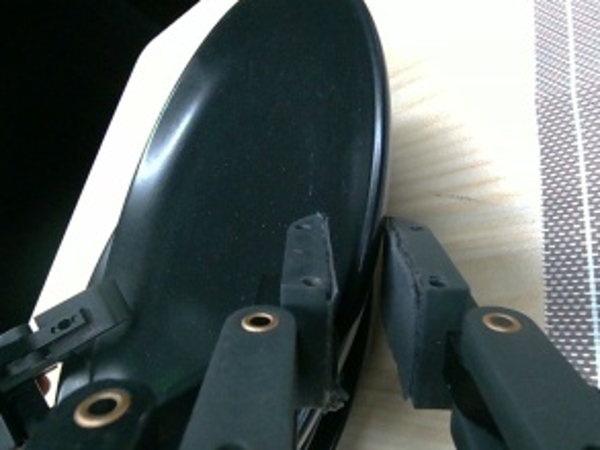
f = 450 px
Roughly how far is point [455, 389] from point [310, 166] in the actual scene? I need it in m. Answer in JSON.

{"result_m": 0.118}

What's the distance to point [543, 266] from the camera position? I need it in m. Answer in JSON.

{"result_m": 0.134}

Measure the straight-line distance from point [271, 162] to point [5, 80]. I need it in m. Answer in JSON.

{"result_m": 1.359}

Taking 3 m as the threshold, is point [23, 199] beyond it from the camera? Answer in JSON.

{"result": false}

